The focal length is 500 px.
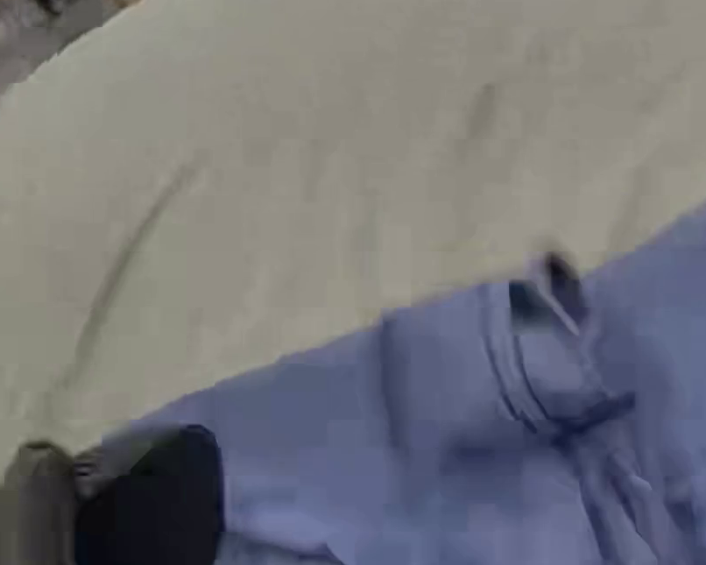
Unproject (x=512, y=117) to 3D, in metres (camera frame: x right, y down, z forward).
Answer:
(0.078, -0.081, 0.228)

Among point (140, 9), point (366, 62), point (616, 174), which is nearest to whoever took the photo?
point (616, 174)

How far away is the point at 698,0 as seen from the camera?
8.84 inches

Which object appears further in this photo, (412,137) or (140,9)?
(140,9)

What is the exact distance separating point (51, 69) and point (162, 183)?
713 millimetres

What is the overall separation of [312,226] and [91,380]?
5.52 inches

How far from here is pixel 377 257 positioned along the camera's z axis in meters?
0.212

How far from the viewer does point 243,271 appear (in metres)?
0.239

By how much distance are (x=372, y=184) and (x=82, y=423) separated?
18.7 cm

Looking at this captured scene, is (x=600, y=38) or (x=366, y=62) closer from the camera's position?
(x=600, y=38)

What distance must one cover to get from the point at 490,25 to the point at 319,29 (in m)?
0.156

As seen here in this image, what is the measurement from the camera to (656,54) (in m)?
0.213

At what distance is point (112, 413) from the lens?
0.718ft

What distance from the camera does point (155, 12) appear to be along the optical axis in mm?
683

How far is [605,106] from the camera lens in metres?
0.208

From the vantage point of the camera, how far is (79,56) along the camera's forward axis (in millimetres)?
730

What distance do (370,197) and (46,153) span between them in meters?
0.426

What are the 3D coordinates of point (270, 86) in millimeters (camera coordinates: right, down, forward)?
(-65, -139, 343)

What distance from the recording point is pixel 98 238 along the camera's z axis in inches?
12.29

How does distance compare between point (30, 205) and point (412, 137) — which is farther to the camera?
point (30, 205)

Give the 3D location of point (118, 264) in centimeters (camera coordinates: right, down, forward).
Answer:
(-14.1, -0.6, 28.4)

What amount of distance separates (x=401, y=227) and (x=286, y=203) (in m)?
0.070

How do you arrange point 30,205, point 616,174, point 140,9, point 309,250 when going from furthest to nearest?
point 140,9
point 30,205
point 309,250
point 616,174
